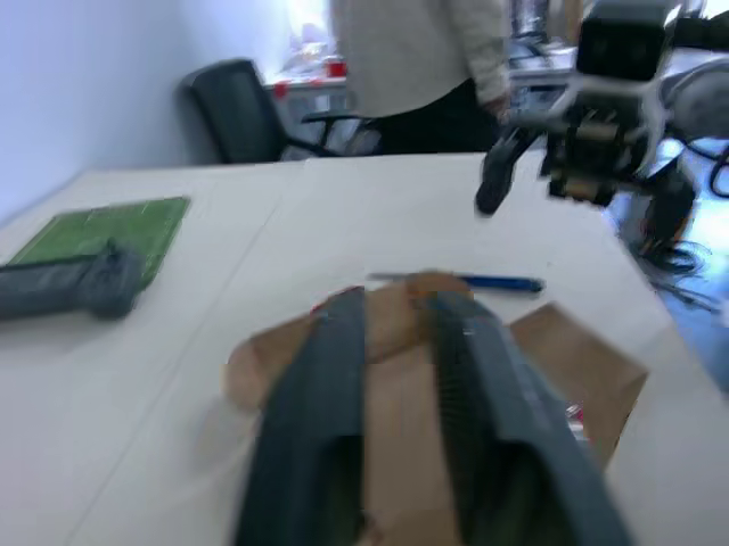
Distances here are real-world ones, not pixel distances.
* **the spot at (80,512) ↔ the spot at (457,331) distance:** 35.4 cm
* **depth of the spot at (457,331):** 7.6 cm
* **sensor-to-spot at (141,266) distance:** 55.4 cm
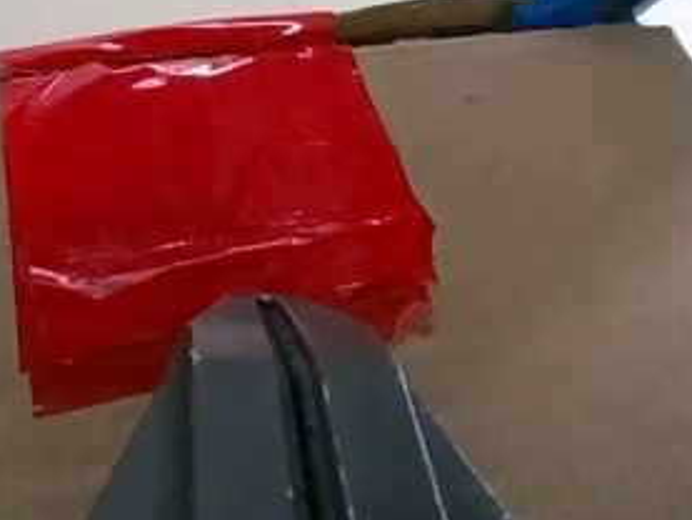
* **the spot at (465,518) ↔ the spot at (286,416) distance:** 1.4 cm
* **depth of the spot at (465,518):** 6.6 cm
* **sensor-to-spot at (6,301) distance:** 10.4 cm
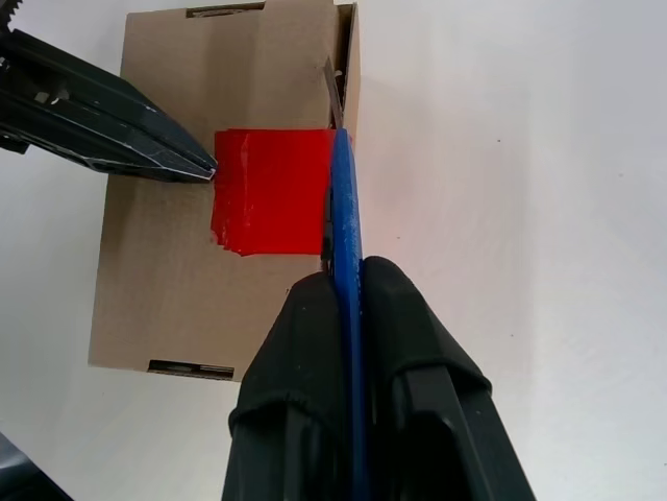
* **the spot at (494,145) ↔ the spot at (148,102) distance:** 16.1 cm
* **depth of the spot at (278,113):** 14.6 cm
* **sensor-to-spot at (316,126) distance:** 14.3 cm
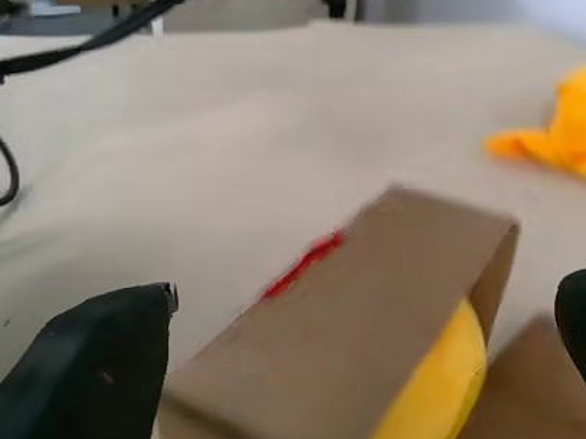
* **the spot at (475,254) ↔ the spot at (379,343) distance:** 6.1 cm
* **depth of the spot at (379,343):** 15.2 cm
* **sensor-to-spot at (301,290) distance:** 17.3 cm
